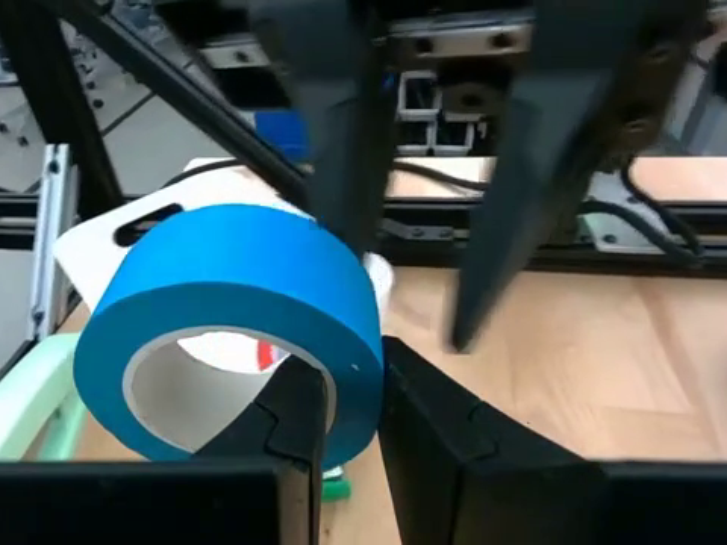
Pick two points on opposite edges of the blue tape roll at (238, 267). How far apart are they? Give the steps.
True size ≈ 5.3 cm
Edge pixels: (87, 327), (379, 340)
Size in the image = √((379 − 87)² + (340 − 327)²) = 292 px
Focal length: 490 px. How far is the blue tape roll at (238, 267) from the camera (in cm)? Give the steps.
Depth = focal length × true size / size in the image = 490 × 5.3 / 292 = 8.9 cm
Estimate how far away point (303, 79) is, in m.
0.13
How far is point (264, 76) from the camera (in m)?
0.17
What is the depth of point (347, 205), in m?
0.12
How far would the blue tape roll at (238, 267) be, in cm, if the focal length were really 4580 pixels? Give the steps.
Depth = focal length × true size / size in the image = 4580 × 5.3 / 292 = 83.1 cm
